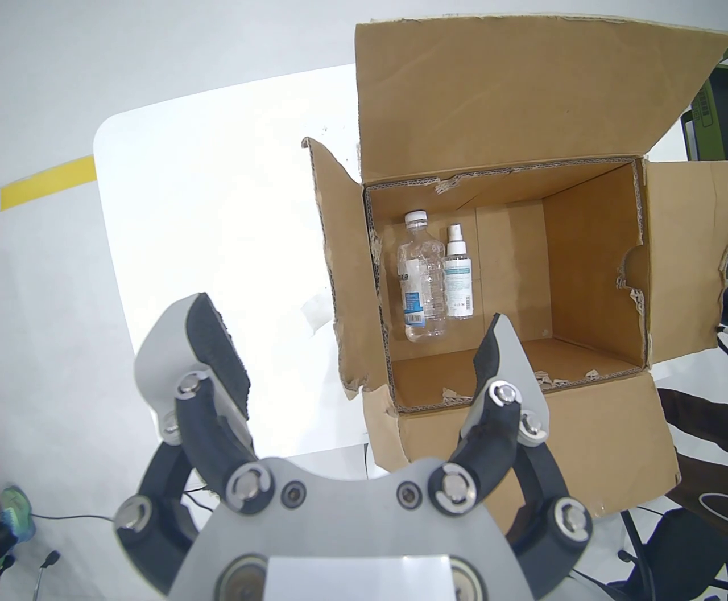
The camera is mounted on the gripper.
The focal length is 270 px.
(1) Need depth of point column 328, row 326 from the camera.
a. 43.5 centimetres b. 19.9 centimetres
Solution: a. 43.5 centimetres
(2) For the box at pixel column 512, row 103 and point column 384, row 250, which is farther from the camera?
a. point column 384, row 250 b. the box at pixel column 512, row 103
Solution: a. point column 384, row 250
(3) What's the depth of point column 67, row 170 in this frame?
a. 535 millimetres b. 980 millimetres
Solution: b. 980 millimetres
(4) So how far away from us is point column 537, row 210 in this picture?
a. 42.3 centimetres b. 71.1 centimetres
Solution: a. 42.3 centimetres
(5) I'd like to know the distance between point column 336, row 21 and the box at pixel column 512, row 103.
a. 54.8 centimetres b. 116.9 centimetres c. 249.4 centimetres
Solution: b. 116.9 centimetres
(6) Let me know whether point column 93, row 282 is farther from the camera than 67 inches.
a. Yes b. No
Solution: b. No
